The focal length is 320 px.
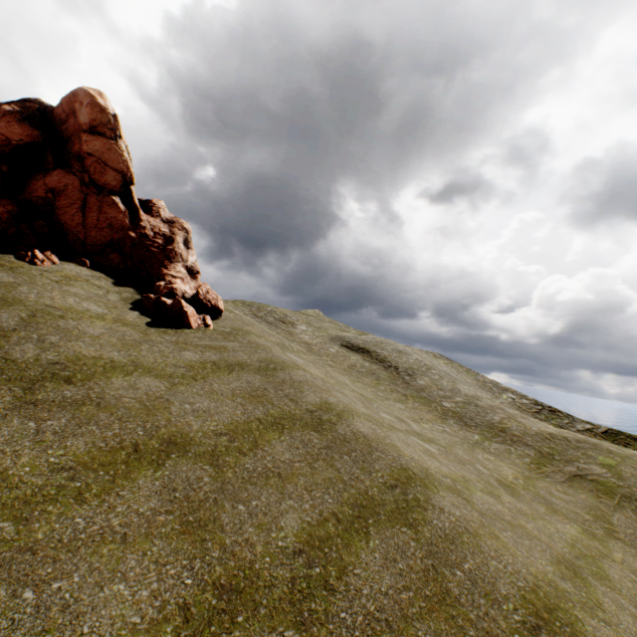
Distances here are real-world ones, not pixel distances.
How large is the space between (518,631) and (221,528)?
5.28m

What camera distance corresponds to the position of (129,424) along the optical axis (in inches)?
275

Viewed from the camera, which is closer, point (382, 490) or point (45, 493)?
point (45, 493)

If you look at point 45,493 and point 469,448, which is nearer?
point 45,493

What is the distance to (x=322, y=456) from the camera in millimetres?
8023

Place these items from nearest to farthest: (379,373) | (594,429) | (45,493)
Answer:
(45,493), (379,373), (594,429)

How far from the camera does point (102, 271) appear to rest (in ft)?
48.2

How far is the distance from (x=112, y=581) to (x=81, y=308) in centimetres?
910

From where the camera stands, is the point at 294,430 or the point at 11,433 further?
the point at 294,430

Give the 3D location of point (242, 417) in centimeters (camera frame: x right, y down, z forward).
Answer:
(-204, 265, 853)

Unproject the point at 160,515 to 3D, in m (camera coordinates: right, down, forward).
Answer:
(-2.70, 3.37, 5.46)

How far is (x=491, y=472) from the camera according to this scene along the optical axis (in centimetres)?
1541

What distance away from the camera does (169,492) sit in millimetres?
5891

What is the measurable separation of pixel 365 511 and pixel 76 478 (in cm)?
552

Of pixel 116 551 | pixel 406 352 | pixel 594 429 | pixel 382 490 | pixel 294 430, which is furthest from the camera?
pixel 594 429

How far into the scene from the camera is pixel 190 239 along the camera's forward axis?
60.7 ft

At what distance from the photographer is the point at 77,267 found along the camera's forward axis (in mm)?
13562

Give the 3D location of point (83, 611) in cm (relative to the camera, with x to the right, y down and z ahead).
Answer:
(-296, 369, 401)

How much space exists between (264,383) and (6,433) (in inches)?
243

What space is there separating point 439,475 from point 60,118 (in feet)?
71.2

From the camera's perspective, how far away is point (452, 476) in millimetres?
10359

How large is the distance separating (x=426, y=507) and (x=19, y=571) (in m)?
7.18

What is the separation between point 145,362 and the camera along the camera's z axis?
9352 mm
